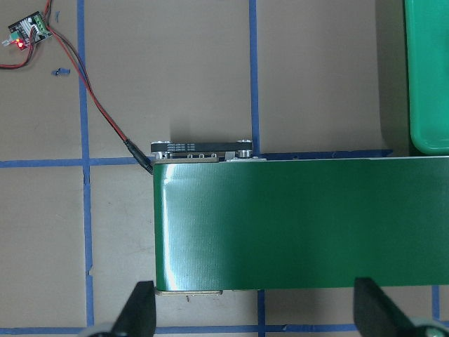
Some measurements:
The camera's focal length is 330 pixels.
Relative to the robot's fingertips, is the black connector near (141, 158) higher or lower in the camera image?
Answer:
higher
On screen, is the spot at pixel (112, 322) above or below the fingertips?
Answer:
below
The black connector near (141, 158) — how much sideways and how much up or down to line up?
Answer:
left 13.2cm, up 4.0cm
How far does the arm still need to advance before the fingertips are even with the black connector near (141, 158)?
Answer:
29.4cm
